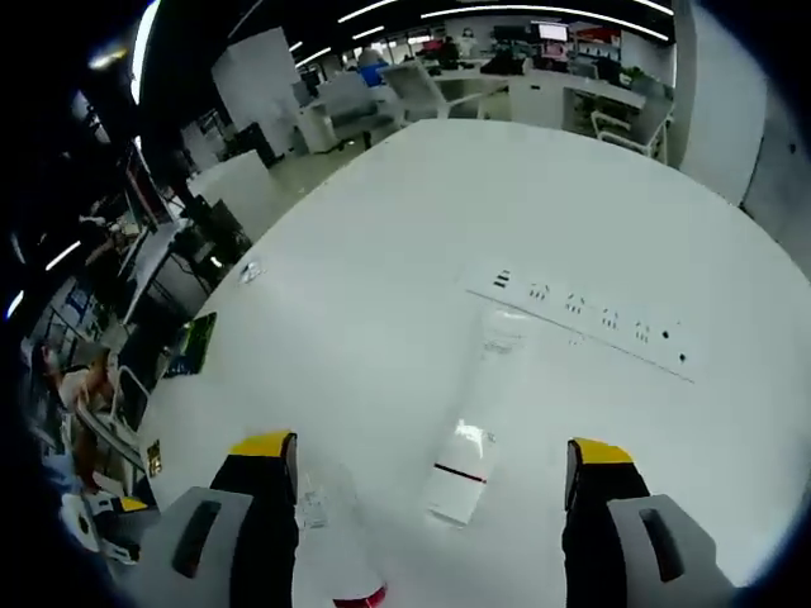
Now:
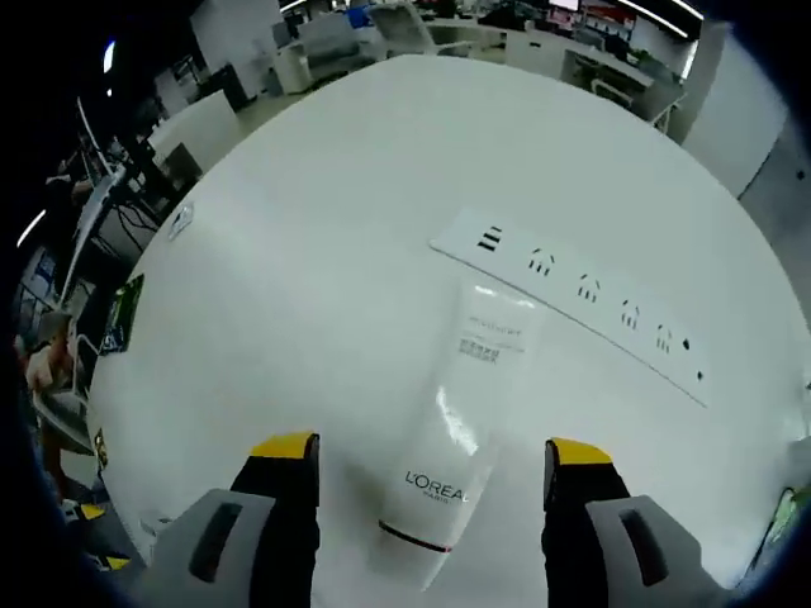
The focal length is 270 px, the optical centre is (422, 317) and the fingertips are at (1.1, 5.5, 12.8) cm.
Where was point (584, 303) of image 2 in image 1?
[575, 316]
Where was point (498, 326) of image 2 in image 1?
[513, 344]
